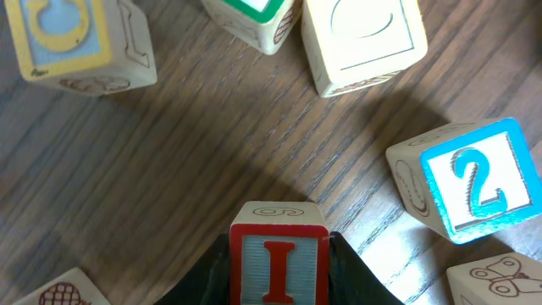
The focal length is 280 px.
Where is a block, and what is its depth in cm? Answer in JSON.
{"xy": [279, 233], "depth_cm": 8.2}
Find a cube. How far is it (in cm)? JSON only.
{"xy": [81, 38], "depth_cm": 8.4}
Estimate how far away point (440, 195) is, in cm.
8.0
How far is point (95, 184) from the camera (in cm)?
11.7
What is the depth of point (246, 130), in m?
0.112
